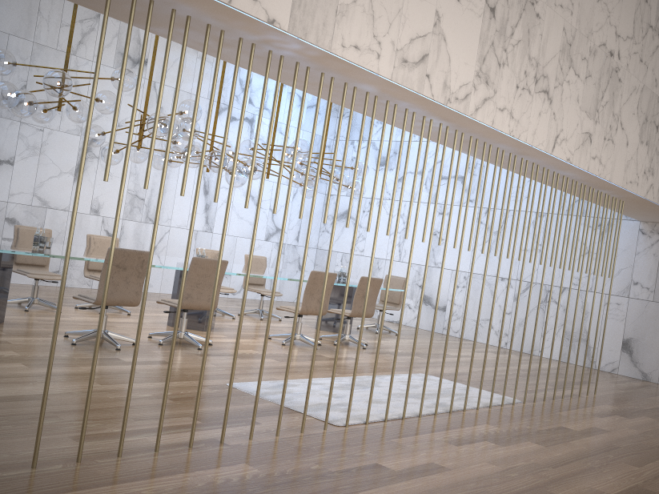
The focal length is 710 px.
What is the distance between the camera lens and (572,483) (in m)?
4.72

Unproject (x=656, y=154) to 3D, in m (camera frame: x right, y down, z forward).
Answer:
(4.08, -1.16, 8.78)

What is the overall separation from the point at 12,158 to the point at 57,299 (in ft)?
8.02

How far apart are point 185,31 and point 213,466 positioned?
242 cm

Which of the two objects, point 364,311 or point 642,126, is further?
point 642,126

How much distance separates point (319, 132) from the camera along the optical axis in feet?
51.8

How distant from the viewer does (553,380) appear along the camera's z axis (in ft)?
31.3

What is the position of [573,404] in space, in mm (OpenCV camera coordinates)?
(2708, 1749, 7865)

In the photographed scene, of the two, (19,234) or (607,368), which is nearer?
(19,234)

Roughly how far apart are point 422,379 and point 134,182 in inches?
274

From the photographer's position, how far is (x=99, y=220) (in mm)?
12119

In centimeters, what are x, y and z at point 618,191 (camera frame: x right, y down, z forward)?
(347, -66, 847)

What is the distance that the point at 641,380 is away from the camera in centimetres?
1107

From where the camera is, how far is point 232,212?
14211 mm

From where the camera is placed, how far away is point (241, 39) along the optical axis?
13.7 ft

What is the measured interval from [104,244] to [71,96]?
3.11 meters

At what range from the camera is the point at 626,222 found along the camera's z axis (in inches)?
455

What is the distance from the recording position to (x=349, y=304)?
36.9 ft

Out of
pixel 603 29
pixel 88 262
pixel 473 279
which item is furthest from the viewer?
pixel 473 279

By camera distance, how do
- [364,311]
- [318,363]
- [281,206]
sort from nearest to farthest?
[364,311]
[318,363]
[281,206]

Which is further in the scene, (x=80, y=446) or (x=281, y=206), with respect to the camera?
(x=281, y=206)

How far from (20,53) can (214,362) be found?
21.6ft

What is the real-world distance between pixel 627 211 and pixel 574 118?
402 centimetres
